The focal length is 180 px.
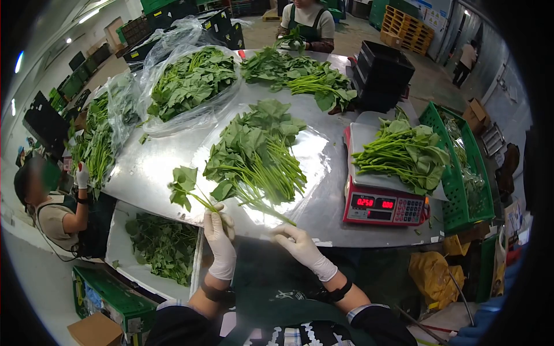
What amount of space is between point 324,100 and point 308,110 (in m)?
0.095

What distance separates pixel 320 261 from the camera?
351 mm

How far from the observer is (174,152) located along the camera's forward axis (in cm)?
65.0

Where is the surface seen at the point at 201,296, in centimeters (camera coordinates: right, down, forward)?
(-15.6, 29.8, 32.1)

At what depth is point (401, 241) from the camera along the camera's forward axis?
1.420ft

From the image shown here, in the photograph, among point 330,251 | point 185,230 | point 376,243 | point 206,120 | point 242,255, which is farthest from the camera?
point 185,230

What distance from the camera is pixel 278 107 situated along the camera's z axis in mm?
614

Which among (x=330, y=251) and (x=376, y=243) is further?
(x=330, y=251)

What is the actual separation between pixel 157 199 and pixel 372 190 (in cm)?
72.2

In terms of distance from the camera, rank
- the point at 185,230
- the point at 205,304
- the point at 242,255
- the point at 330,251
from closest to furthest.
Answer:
the point at 205,304, the point at 330,251, the point at 242,255, the point at 185,230

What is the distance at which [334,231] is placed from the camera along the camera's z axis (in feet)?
1.552

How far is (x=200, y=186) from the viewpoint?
57.1 cm

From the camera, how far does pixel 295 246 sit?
36.8 centimetres

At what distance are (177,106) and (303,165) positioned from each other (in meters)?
0.595

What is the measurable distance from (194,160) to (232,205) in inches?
8.67

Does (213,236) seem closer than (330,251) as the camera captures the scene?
Yes

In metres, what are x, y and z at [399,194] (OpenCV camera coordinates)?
(0.399, 0.072, 0.423)

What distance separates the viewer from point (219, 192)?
0.551 m

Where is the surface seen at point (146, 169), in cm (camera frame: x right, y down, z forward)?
(-50.8, -0.7, 62.2)

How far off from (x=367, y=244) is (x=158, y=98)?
38.97 inches

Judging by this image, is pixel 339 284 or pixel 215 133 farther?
pixel 215 133

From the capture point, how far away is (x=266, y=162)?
521 millimetres

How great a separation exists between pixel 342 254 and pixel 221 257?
438mm
